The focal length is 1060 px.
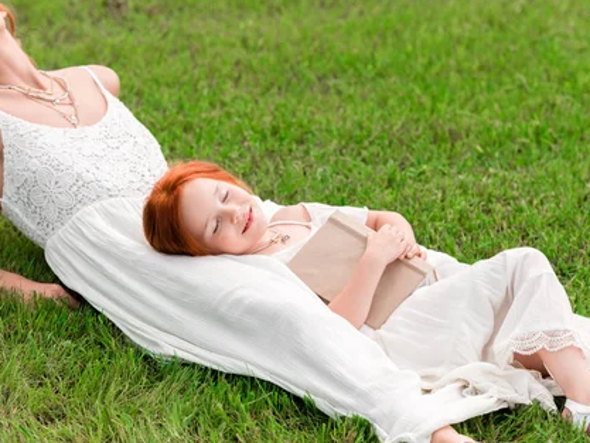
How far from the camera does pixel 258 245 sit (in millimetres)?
3449

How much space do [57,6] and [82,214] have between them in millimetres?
3307

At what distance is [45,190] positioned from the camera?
367 centimetres

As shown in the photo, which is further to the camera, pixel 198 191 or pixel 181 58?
pixel 181 58

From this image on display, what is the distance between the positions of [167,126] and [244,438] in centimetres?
251

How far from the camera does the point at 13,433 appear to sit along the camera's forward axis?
2.96m

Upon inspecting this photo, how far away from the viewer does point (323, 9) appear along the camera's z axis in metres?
6.72

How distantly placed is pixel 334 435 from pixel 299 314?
35 cm

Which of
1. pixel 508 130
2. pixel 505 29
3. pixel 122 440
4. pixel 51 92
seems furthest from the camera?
pixel 505 29

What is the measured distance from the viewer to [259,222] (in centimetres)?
337

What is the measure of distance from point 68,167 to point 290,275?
38.2 inches

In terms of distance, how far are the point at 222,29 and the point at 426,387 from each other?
12.5 feet

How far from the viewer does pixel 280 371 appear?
3.10m

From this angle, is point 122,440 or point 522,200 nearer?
point 122,440

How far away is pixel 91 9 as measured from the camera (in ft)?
21.8

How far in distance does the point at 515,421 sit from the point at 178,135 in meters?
2.55

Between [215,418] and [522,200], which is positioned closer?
[215,418]

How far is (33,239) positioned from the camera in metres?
3.81

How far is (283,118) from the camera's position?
5270 mm

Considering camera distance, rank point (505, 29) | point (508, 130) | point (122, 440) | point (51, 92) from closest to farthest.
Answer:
1. point (122, 440)
2. point (51, 92)
3. point (508, 130)
4. point (505, 29)

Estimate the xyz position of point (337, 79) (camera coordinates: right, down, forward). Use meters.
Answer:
(0.23, -0.77, 5.77)

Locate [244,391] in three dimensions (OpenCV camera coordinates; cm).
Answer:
(-15, 51, 319)

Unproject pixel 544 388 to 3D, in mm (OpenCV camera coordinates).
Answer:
(713, 478, 3086)
